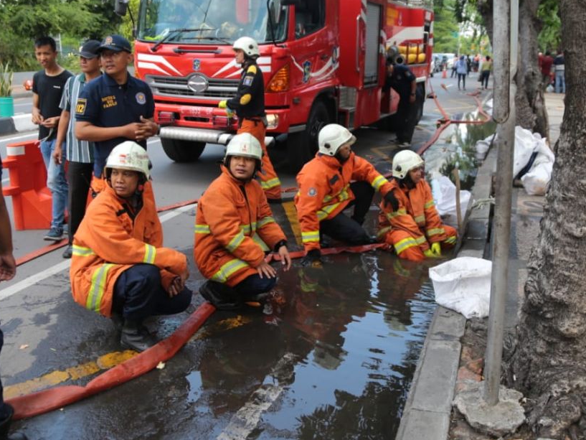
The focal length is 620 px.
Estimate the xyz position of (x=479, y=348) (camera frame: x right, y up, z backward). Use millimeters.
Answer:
(1066, -734, -3561)

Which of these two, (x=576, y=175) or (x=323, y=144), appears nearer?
(x=576, y=175)

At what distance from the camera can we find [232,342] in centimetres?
389

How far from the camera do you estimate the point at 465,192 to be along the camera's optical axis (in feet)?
22.8

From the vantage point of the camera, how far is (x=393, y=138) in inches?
513

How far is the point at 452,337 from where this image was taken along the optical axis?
3.66 m

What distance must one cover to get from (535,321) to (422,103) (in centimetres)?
1063

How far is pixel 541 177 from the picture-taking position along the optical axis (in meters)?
7.36

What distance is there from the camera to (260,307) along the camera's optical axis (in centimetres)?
441

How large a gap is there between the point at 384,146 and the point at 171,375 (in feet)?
29.5

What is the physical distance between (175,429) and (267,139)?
207 inches

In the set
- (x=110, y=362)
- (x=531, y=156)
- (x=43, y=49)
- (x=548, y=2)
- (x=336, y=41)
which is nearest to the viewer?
(x=110, y=362)

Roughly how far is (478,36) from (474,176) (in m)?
39.1

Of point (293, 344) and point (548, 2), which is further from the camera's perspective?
point (548, 2)

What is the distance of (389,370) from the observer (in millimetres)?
3646

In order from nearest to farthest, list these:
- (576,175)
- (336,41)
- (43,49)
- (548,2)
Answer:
(576,175) < (43,49) < (336,41) < (548,2)

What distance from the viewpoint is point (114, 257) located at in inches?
136

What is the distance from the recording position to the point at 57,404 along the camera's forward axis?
122 inches

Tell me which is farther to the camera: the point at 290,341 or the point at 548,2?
the point at 548,2

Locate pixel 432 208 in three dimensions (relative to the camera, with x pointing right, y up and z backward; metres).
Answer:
(1.27, 0.10, -5.62)

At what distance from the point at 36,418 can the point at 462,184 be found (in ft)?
22.5

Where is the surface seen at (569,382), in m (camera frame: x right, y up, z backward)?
(1.29, -0.75, -2.90)

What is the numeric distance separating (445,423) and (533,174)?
533 centimetres
